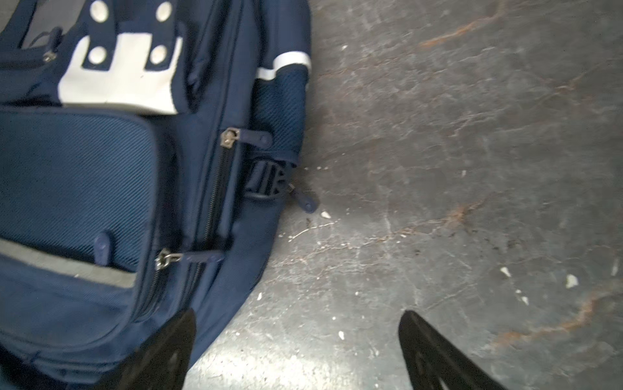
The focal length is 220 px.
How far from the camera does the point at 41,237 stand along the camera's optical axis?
163mm

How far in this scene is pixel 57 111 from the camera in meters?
0.17

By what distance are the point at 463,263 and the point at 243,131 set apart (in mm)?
220

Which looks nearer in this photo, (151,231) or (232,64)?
(151,231)

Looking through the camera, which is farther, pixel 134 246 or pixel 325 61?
pixel 325 61

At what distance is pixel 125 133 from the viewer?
6.08 inches

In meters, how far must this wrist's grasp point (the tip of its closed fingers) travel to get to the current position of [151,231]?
0.11

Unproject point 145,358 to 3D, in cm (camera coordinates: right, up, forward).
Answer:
(-4.4, -4.4, 6.2)

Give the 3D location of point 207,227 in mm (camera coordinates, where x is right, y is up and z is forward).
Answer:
(-69, -23, 166)

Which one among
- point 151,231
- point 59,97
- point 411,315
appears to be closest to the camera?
point 411,315

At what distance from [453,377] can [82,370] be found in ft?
0.76

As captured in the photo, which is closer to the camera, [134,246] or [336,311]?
[134,246]

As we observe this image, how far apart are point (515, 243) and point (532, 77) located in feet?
0.49

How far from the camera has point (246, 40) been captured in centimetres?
18.9

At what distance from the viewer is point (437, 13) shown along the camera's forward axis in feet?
0.77

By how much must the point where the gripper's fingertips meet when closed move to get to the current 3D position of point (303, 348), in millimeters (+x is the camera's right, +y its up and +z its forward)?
(6, -86, 113)

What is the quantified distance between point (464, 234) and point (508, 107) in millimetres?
123

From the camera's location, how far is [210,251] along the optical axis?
0.16 m

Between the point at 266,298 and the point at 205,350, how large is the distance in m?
0.07

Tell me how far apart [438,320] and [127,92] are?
0.31 meters

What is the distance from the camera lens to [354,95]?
23.6 cm

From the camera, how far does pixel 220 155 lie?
17.0 cm

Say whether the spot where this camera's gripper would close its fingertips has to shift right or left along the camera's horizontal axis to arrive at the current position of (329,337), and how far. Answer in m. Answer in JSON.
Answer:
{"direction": "right", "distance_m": 0.030}

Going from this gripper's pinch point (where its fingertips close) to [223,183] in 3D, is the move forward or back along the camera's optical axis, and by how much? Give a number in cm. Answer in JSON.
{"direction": "forward", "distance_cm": 7.7}

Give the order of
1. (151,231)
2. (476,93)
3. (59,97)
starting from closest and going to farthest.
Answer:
(151,231), (59,97), (476,93)

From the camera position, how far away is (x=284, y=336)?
0.21 metres

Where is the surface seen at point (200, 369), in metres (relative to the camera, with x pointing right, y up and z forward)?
(-0.100, -0.165, 0.220)
